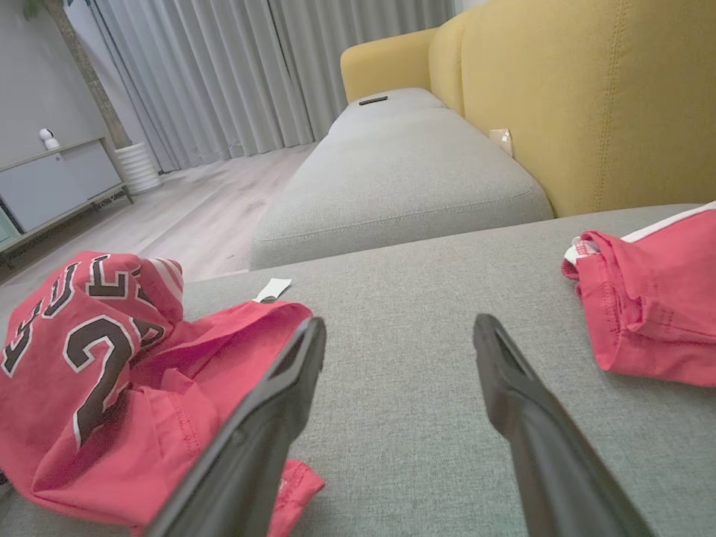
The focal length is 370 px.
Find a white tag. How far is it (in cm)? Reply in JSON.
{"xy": [279, 284], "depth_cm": 39.0}
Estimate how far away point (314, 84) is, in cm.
329.1
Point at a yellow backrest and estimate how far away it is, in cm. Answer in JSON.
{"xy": [644, 92], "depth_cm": 46.0}
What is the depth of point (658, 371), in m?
0.20
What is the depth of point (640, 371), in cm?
19.9
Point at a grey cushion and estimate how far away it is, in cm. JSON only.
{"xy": [405, 180], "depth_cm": 69.1}
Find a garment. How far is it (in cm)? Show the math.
Location: (116, 385)
Endpoints: (22, 493), (182, 287)
Size in pixels = √((182 − 22)² + (493 − 287)²) = 261 px
Actual size ≈ 16.8 cm
Distance = focal length × actual size / size in pixels = 370 × 16.8 / 261 = 23.8 cm
